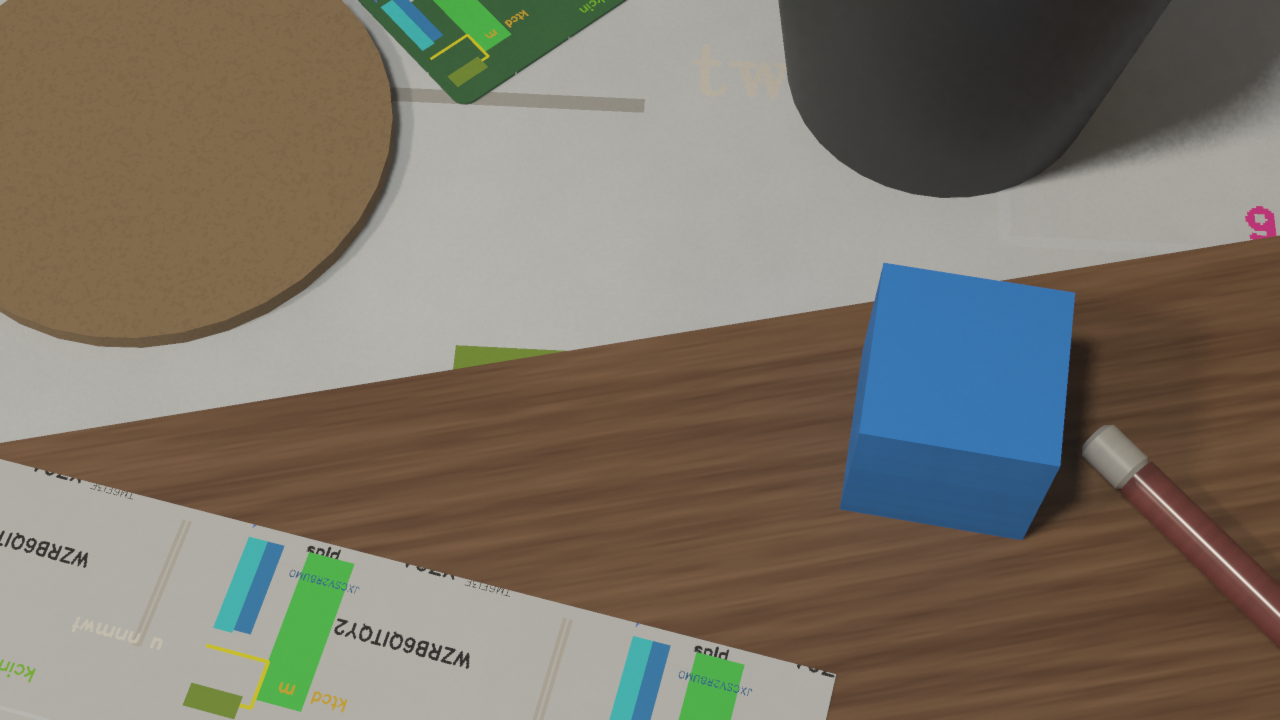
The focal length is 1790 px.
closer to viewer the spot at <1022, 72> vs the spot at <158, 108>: The spot at <1022, 72>.
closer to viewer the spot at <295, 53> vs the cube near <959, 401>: The cube near <959, 401>.
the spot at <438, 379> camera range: 33.4 cm.
